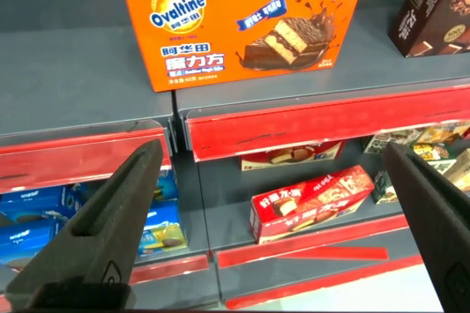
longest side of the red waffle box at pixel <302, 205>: 10 inches
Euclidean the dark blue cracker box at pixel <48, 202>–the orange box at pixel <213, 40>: 17 inches
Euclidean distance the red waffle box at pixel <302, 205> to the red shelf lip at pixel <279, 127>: 12 inches
